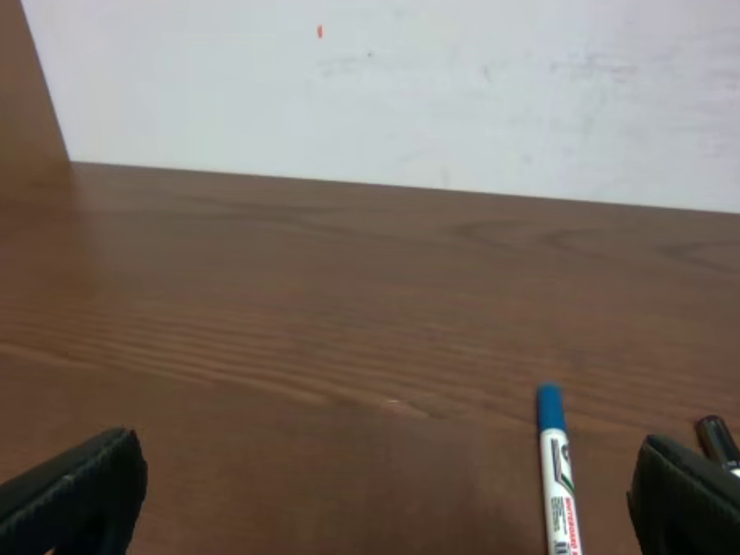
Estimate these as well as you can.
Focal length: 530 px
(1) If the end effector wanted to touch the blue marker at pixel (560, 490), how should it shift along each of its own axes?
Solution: 8.8 cm to the right; 14.0 cm down; 11.7 cm forward
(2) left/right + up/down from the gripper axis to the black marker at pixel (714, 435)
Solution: 18.9 cm to the right; 14.3 cm down
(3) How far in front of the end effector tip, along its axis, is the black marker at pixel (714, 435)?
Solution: 15.8 cm
